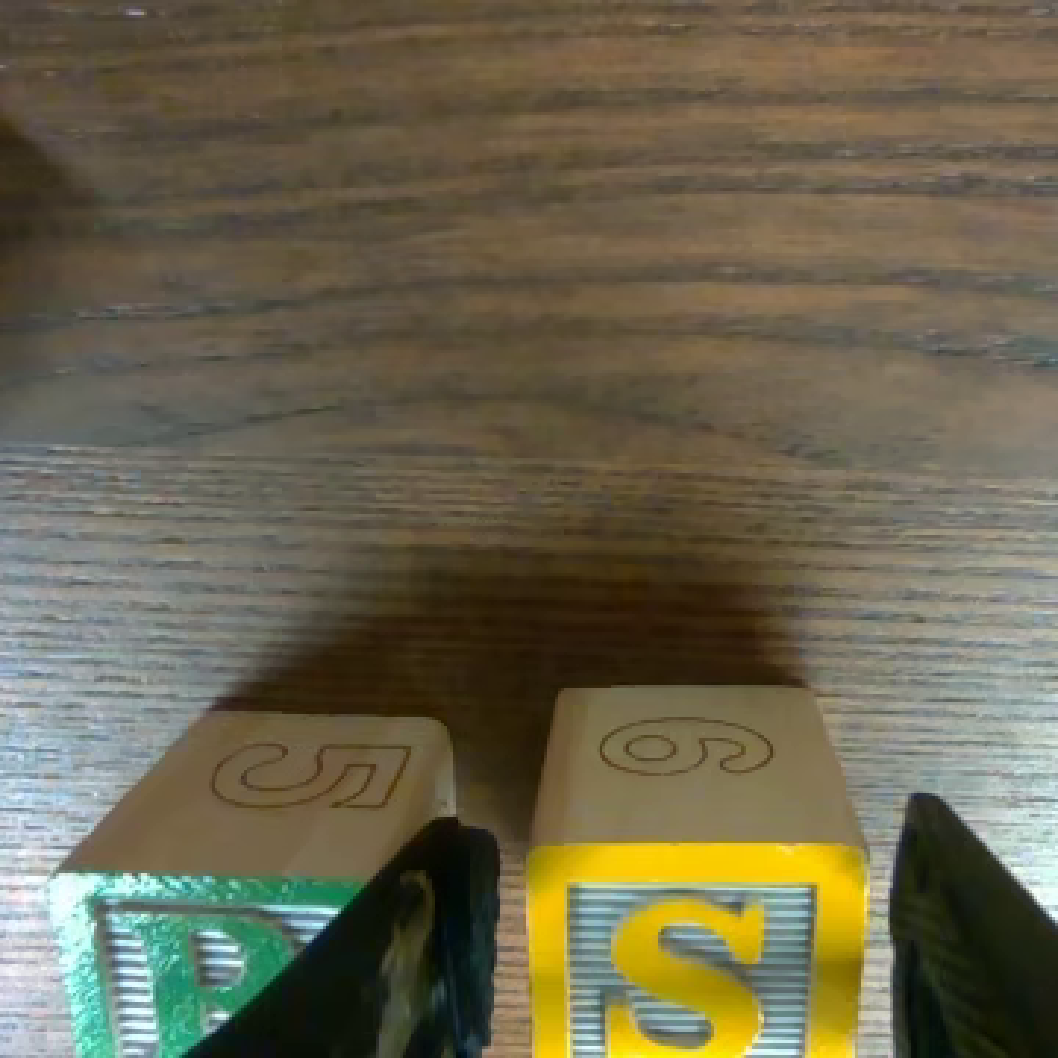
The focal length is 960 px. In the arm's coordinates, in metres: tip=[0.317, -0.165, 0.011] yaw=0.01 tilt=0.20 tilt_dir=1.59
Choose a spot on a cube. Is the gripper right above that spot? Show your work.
Cube: pixel (283, 803)
Where the gripper would land: (650, 868)
Error right in the picture: about -0.037 m
Error up in the picture: about 0.006 m
Picture right, in the arm's axes = (cos(yaw), sin(yaw)) = (cos(0.01), sin(0.01)) = (1.000, 0.010)
Picture up, in the arm's axes = (-sin(yaw), cos(yaw)) = (-0.010, 1.000)
Move = error right * picture right + error up * picture up = -0.037 * (1.000, 0.010) + 0.006 * (-0.010, 1.000) = (-0.037, 0.006) m
Goal = tip + move = (0.317, -0.165) + (-0.037, 0.006) = (0.280, -0.159) m
Length of the move = sqrt((-0.037)^2 + 0.006^2) = 0.037 m
Lined up (within 0.02 m)? 0.037 >= 0.02, so no
